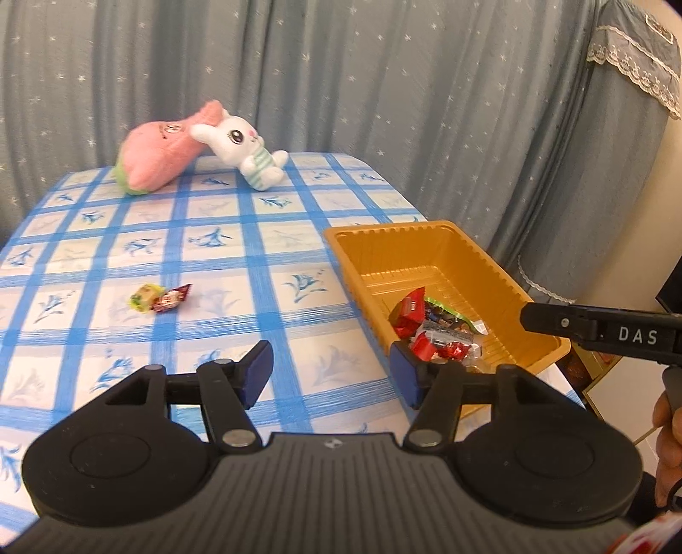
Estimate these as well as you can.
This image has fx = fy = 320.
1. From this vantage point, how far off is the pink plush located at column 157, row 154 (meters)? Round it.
0.46 m.
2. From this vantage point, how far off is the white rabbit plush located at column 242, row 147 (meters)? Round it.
0.50 m.
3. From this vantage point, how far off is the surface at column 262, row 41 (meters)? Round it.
0.59 m.
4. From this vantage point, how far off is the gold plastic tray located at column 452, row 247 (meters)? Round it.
0.44 m.
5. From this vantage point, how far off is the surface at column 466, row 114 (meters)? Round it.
0.92 m.
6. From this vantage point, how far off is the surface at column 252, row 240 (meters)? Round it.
0.45 m.
